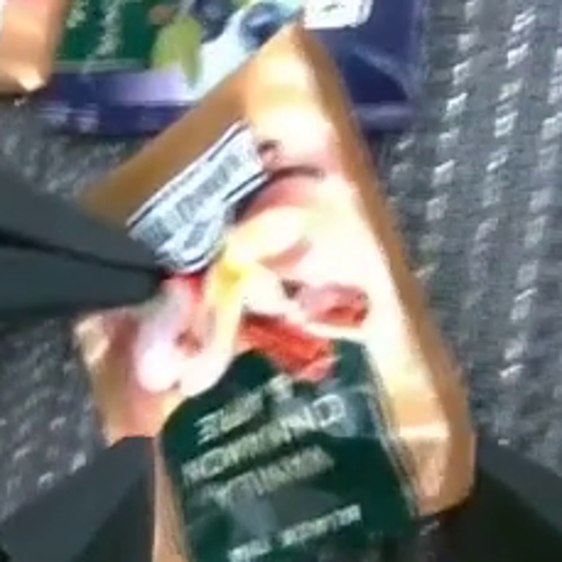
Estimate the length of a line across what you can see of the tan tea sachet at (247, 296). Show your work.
True size: about 7.1 cm
Endpoints: (193, 110), (321, 546)
Apparent size = sqrt((321 - 193)^2 + (546 - 110)^2) = 454 px
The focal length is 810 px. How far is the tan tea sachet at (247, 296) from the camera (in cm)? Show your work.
Distance = focal length * true size / apparent size = 810 * 7.1 / 454 = 12.7 cm
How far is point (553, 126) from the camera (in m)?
0.107
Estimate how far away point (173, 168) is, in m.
0.132
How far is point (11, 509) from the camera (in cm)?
14.8
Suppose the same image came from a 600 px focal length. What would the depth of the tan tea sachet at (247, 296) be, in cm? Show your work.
Distance = focal length * true size / apparent size = 600 * 7.1 / 454 = 9.4 cm
